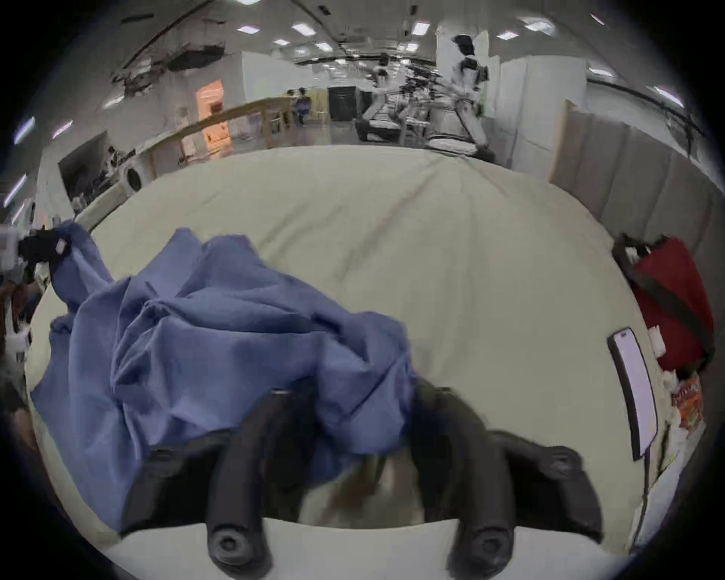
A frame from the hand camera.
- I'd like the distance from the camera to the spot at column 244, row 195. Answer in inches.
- Depth: 13 in.
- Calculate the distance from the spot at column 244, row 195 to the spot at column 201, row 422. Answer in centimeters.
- 37 cm
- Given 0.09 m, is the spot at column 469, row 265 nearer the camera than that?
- No
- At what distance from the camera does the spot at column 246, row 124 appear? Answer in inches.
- Somewhere near 177 in.
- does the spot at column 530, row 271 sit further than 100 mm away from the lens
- Yes
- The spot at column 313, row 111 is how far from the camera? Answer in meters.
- The camera is 4.74 m from the spot at column 313, row 111.
